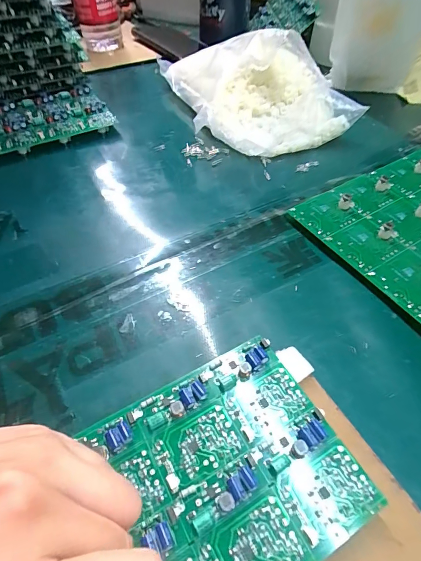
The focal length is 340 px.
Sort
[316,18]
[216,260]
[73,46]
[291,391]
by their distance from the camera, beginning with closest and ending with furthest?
1. [291,391]
2. [216,260]
3. [73,46]
4. [316,18]

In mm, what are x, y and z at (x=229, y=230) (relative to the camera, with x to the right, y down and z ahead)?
(17, -44, 295)

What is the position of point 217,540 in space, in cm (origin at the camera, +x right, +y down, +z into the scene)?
(0.3, 12.0, 15.5)

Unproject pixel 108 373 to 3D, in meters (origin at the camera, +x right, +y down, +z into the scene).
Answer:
(-0.066, 0.060, 0.218)

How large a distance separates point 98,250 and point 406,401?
9.82 inches

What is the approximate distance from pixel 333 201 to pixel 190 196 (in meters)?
0.135

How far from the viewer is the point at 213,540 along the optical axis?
0.155 metres

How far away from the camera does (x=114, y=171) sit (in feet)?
1.150

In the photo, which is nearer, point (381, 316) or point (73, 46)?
point (381, 316)

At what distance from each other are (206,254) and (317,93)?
0.238 m

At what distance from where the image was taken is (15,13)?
0.368 metres

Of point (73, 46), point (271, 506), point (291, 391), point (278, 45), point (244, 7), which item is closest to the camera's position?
point (271, 506)

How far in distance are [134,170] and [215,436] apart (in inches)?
10.82

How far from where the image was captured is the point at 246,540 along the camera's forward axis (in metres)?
0.155

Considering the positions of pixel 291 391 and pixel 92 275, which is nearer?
pixel 291 391

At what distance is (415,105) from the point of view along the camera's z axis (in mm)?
449

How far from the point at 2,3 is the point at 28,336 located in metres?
0.370

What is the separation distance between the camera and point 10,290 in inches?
10.09

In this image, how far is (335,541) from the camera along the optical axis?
155mm

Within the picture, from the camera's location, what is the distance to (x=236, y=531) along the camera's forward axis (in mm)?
157

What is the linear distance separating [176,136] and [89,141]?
0.099m

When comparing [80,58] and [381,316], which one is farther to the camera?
[80,58]

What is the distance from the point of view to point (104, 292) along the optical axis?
0.834 feet
